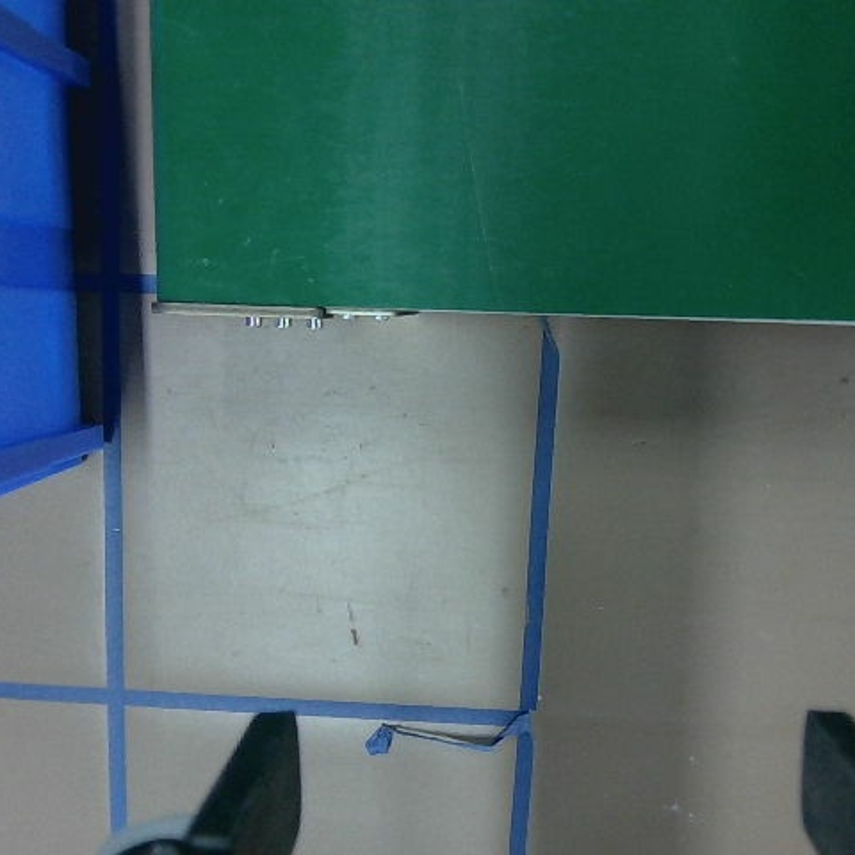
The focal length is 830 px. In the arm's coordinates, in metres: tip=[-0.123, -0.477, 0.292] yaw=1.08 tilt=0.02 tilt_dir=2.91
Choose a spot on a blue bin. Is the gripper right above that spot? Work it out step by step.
Blue bin: at (0, 423)
Going straight down, the gripper lands at: (523, 481)
Gap right in the picture ≈ -0.240 m
Gap up in the picture ≈ 0.044 m
Picture right, in the arm's axes = (cos(yaw), sin(yaw)) = (cos(1.08), sin(1.08)) = (0.471, 0.882)
Picture up, in the arm's axes = (-sin(yaw), cos(yaw)) = (-0.882, 0.471)
Move = gap right * picture right + gap up * picture up = -0.240 * (0.471, 0.882) + 0.044 * (-0.882, 0.471) = (-0.152, -0.191) m
Target = tip + move = (-0.123, -0.477) + (-0.152, -0.191) = (-0.275, -0.668) m
Distance to move = sqrt((-0.152)^2 + (-0.191)^2) = 0.244 m
Lined up (within 0.02 m)? 0.244 >= 0.02, so no
